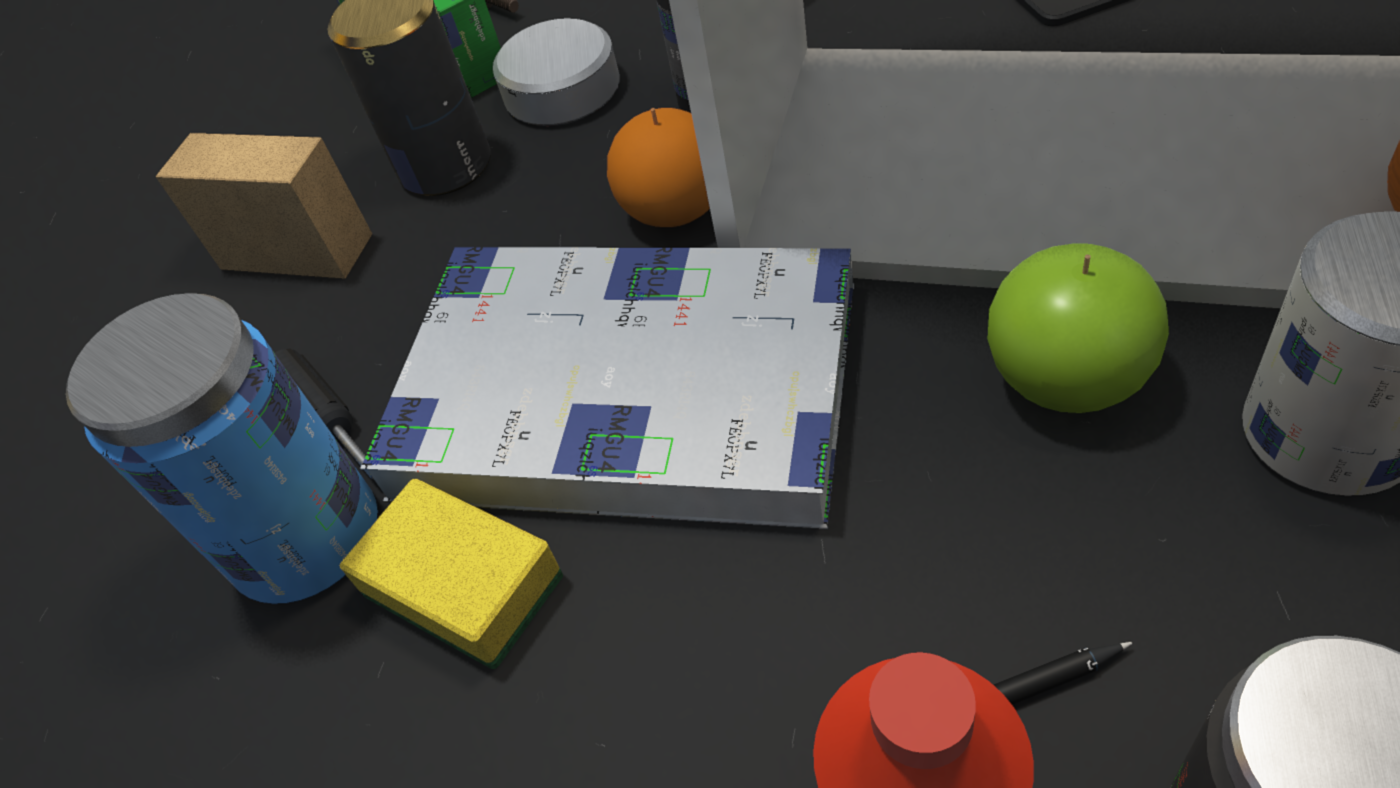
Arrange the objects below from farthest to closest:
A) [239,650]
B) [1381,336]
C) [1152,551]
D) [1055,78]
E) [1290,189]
[1055,78] > [1290,189] > [239,650] > [1152,551] > [1381,336]

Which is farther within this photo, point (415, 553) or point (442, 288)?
point (442, 288)

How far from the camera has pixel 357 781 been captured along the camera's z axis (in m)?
0.474

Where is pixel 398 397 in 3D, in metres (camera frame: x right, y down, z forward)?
(-0.160, 0.002, 0.571)

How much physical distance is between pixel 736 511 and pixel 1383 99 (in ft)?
1.478

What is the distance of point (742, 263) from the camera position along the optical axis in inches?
23.37

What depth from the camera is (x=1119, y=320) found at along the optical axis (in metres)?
0.480

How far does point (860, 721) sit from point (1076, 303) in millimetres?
240

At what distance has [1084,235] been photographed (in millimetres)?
591

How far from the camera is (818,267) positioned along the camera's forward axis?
583 mm

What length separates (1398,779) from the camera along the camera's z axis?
31.1 cm

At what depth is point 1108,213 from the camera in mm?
598

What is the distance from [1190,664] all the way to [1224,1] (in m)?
0.488

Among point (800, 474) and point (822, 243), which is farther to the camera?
point (822, 243)

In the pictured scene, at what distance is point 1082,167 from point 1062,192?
0.024m

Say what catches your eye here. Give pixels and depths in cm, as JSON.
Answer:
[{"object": "jar", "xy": [222, 444], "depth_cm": 44.6}, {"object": "box", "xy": [267, 203], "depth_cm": 64.4}]

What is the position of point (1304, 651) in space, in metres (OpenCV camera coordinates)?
(0.190, 0.081, 0.338)

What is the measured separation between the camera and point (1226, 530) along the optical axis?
484 mm
